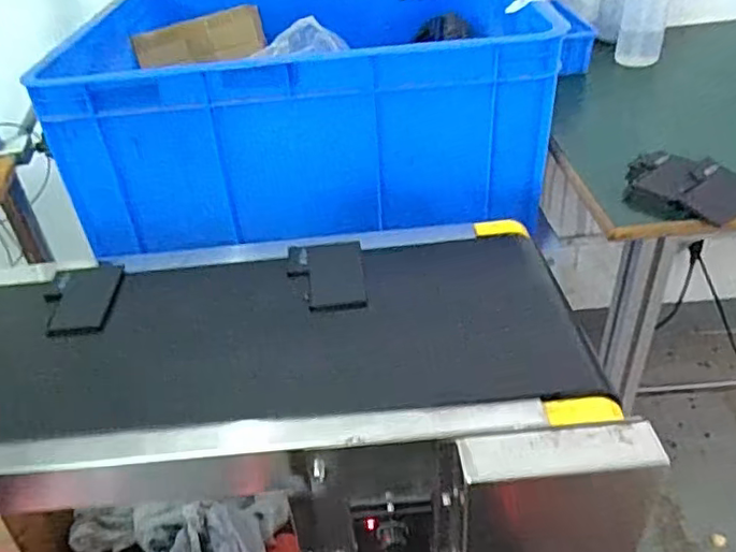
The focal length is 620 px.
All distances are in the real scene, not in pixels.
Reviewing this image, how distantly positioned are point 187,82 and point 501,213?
1.275 feet

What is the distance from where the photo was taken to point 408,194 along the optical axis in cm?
74.6

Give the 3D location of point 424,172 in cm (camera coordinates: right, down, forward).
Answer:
(6.6, -12.2, 73.3)

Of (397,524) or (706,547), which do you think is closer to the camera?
(397,524)

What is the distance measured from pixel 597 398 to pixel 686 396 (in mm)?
1148

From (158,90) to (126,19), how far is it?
1.254ft

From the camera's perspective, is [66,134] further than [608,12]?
No

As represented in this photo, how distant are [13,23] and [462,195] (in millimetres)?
746

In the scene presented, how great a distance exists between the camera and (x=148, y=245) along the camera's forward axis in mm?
779

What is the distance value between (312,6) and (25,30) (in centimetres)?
46.4

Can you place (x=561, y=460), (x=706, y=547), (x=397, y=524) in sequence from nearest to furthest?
(x=561, y=460), (x=397, y=524), (x=706, y=547)

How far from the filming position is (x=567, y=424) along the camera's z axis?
41.6 cm

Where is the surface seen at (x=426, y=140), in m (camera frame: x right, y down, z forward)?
(0.065, -0.154, 0.709)

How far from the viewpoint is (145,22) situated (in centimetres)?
99.3

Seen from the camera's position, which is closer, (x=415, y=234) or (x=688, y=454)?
(x=415, y=234)

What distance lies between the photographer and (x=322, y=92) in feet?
2.189

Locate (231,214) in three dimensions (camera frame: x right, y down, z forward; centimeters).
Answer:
(-16.9, -7.6, 75.5)

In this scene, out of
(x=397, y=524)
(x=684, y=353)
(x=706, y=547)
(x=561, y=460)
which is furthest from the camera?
(x=684, y=353)

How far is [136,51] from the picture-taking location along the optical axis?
0.965m

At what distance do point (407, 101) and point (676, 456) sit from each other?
1.076 meters

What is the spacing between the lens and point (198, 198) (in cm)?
74.7

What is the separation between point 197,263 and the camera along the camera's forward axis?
59.7cm

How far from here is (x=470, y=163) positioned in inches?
28.53
